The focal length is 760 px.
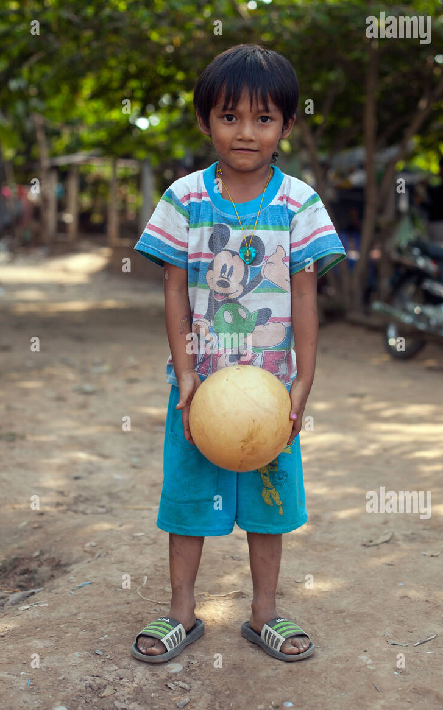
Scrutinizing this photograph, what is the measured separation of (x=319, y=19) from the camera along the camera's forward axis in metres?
7.51

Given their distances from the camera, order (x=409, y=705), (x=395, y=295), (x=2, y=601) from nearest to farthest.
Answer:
(x=409, y=705)
(x=2, y=601)
(x=395, y=295)

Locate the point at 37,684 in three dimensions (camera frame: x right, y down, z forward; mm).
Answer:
(-532, 953, 2183)

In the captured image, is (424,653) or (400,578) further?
(400,578)

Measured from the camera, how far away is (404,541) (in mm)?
3305

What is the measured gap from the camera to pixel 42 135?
72.2 feet

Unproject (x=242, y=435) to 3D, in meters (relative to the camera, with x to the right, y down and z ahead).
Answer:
(0.06, 0.22, 2.09)

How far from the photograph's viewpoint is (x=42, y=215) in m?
23.3

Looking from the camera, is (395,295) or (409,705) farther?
(395,295)

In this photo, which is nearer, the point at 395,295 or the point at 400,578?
the point at 400,578

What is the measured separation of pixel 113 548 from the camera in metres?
3.17

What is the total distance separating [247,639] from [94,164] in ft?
72.9

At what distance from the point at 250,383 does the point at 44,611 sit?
47.1 inches

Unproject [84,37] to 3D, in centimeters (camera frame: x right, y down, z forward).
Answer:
(-148, -342, 830)

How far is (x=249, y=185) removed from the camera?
2.33 meters

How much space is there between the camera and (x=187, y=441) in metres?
2.39

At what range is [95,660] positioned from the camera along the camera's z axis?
2322mm

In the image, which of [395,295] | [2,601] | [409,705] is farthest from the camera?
[395,295]

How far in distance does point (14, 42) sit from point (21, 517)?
6.25 m

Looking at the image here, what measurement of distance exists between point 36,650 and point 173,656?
17.1 inches

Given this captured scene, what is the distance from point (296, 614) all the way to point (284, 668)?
35 centimetres

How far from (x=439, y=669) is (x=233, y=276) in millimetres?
1339

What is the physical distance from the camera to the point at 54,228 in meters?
22.6
